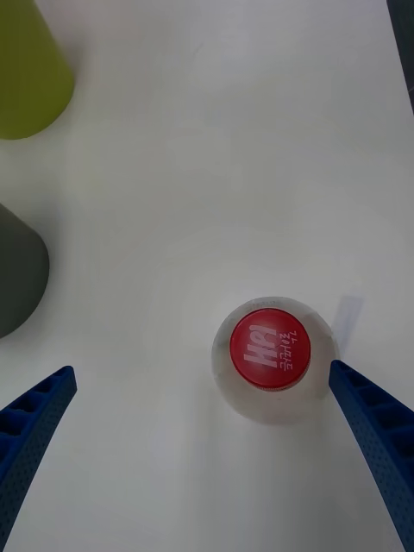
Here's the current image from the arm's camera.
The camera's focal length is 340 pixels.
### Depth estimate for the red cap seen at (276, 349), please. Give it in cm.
About 12.5 centimeters.

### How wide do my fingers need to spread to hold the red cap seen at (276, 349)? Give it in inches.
About 1.1 inches.

